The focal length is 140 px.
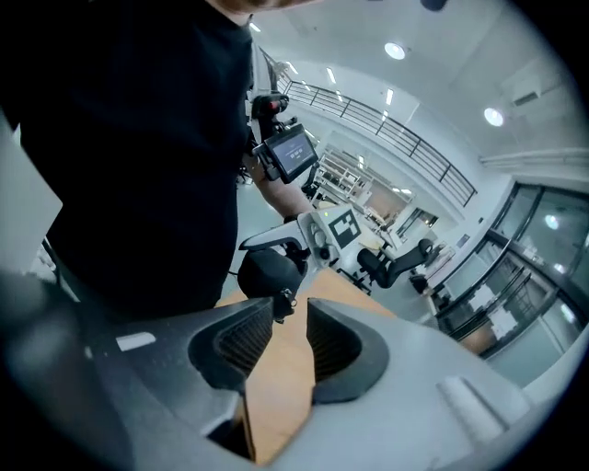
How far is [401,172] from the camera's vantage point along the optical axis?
126.23 inches

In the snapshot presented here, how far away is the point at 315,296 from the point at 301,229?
505 millimetres

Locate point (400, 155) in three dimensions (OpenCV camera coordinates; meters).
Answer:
(3.034, -2.042, 3.014)

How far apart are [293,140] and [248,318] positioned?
282 mm

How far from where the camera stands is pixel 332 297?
0.642 m

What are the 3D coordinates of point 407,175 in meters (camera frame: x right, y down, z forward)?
(3.261, -1.528, 3.114)

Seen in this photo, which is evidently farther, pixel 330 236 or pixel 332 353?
pixel 330 236

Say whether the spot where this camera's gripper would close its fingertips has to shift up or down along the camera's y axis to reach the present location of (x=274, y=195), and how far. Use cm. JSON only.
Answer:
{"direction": "up", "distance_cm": 12.8}

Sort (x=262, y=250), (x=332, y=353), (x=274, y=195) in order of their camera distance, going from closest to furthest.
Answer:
(x=332, y=353) < (x=262, y=250) < (x=274, y=195)

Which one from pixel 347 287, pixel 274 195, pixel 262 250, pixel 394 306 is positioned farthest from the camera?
pixel 394 306

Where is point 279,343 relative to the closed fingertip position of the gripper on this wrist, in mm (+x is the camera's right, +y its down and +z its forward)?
(-32, 314, 266)

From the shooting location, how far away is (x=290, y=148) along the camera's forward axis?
0.240 metres

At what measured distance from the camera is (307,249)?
0.223m

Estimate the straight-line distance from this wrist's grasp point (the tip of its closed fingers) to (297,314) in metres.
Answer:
0.477

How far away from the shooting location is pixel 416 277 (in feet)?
9.291

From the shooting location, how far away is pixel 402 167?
10.222 feet

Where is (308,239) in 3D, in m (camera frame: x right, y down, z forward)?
(0.027, 0.016, 0.219)

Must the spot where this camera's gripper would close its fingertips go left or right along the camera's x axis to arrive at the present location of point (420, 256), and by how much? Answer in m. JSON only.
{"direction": "right", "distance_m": 1.445}

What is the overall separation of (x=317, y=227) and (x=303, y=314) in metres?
0.443

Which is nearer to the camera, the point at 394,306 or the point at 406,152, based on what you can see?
the point at 394,306

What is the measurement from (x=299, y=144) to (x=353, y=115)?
4842mm

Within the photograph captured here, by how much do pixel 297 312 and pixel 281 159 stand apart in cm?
52.6

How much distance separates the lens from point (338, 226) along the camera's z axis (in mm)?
210

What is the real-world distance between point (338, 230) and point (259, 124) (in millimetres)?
241

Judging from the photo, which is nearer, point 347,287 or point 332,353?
point 332,353

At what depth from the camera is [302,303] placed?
1.791 feet

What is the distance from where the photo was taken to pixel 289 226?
0.694 feet
